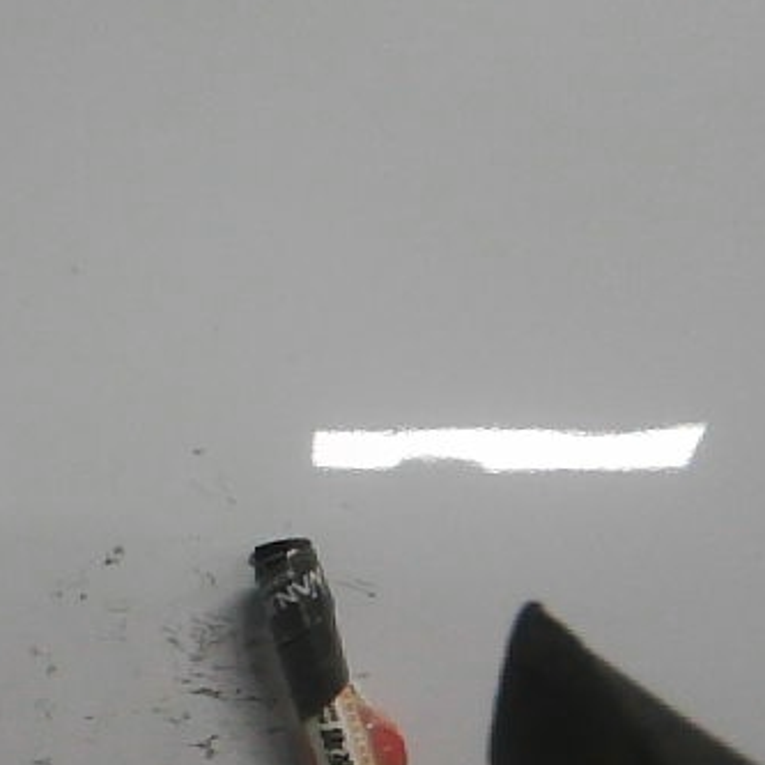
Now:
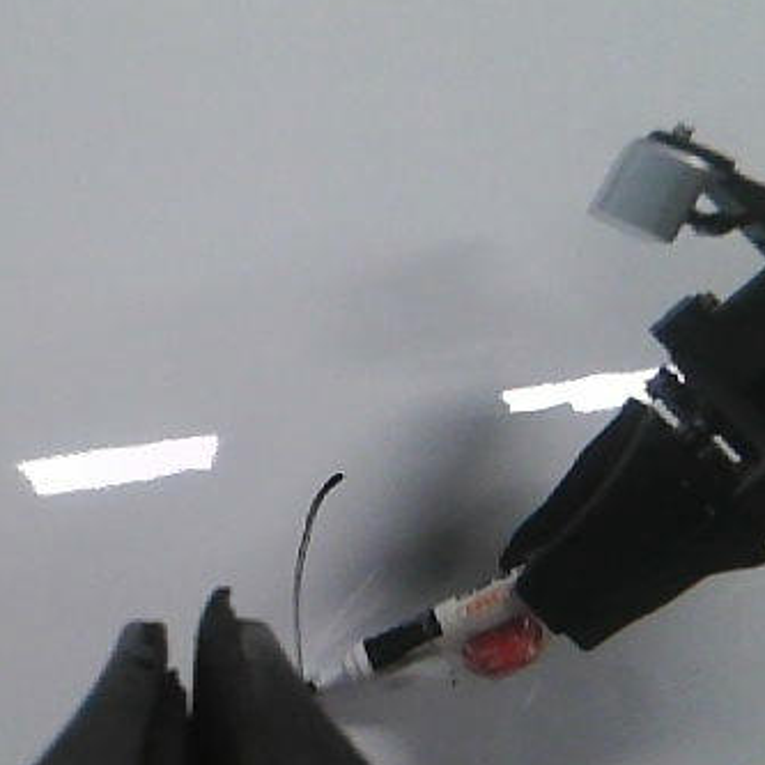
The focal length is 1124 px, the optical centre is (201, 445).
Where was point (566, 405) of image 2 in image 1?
out of view
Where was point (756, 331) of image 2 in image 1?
moved
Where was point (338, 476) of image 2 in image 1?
out of view
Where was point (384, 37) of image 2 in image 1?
out of view
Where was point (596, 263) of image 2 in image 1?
out of view
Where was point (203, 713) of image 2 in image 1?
on the gripper
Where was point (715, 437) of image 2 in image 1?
out of view
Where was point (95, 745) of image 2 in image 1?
on the gripper
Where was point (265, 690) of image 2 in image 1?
on the gripper
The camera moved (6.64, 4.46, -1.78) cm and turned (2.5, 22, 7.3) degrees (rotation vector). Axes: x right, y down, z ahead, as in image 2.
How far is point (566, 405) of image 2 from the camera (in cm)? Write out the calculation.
Same point in image 1: out of view, so can't triangulate
Depth by eye: about 46.3 cm
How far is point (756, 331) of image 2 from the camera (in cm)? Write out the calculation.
Same point in image 1: it moved, so can't triangulate
Depth by eye: about 33.0 cm
